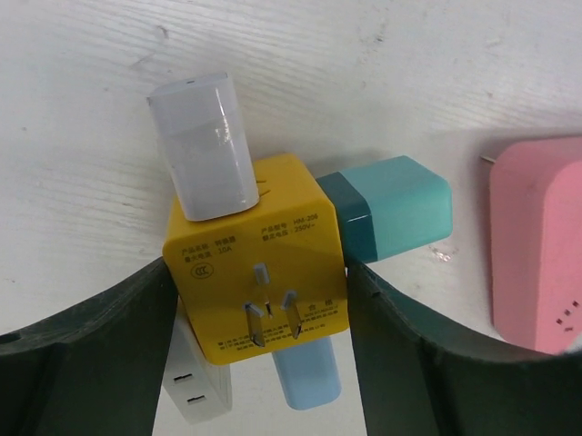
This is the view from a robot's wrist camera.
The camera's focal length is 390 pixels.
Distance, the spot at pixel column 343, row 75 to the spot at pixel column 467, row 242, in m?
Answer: 0.122 meters or so.
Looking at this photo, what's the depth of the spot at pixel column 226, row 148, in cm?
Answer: It's roughly 12.0 centimeters from the lens.
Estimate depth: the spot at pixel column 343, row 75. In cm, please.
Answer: The camera is 18.6 centimeters from the spot at pixel column 343, row 75.
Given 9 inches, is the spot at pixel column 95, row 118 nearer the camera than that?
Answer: yes
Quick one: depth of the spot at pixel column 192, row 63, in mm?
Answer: Roughly 171 millimeters.
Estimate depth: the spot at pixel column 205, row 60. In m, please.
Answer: It's 0.172 meters away.
